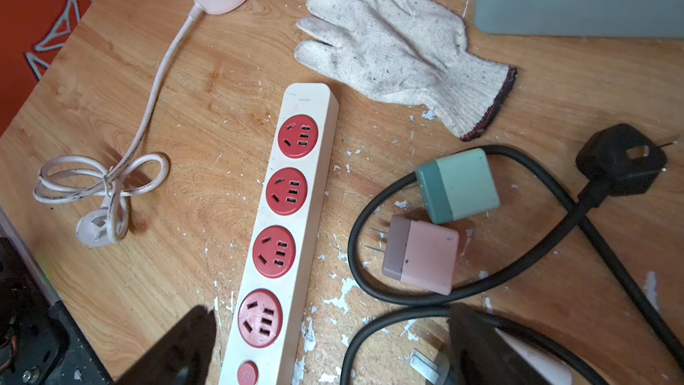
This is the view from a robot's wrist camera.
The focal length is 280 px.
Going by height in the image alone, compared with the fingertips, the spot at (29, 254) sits higher.
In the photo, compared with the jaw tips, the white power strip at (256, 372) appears lower.
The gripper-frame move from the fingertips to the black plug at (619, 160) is 0.180 meters right, 0.012 meters up and 0.093 meters forward.
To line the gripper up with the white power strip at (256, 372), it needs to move 0.053 meters left.
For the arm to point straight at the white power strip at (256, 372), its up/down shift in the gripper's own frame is 0.125 meters down.
